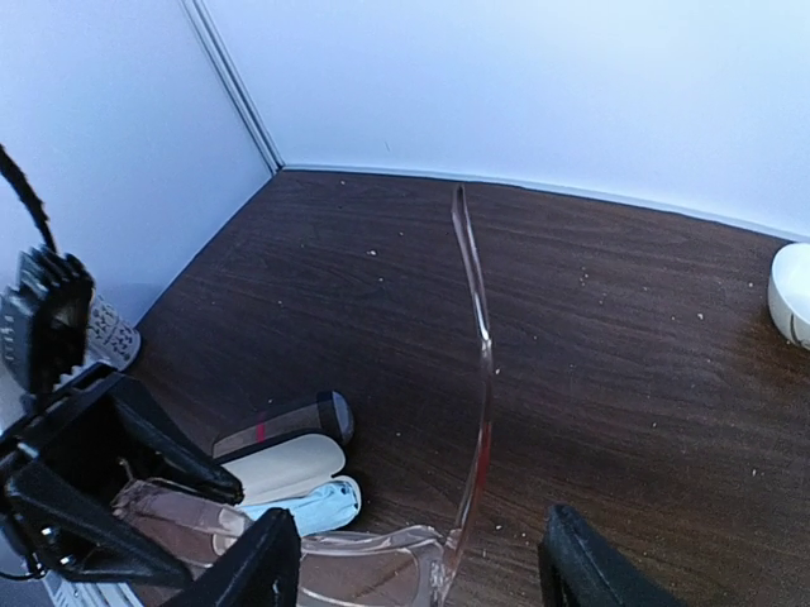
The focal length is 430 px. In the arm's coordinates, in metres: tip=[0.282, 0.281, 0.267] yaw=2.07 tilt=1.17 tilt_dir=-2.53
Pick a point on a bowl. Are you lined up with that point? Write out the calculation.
Bowl: at (786, 309)
Spot straight below the gripper: (501, 590)
Gap right in the image ≈ 0.301 m
Gap up in the image ≈ 0.168 m
Image right, in the arm's axes = (cos(yaw), sin(yaw)) = (cos(2.07), sin(2.07)) = (-0.479, 0.878)
Image up, in the arm's axes = (-sin(yaw), cos(yaw)) = (-0.878, -0.479)
Move = gap right × image right + gap up × image up = 0.301 × (-0.479, 0.878) + 0.168 × (-0.878, -0.479) = (-0.292, 0.184) m
Target = tip + move = (0.282, 0.281) + (-0.292, 0.184) = (-0.010, 0.465) m
Length of the move = √((-0.292)² + 0.184²) = 0.345 m
Lined up (within 0.02 m)? 0.345 ≥ 0.02, so no
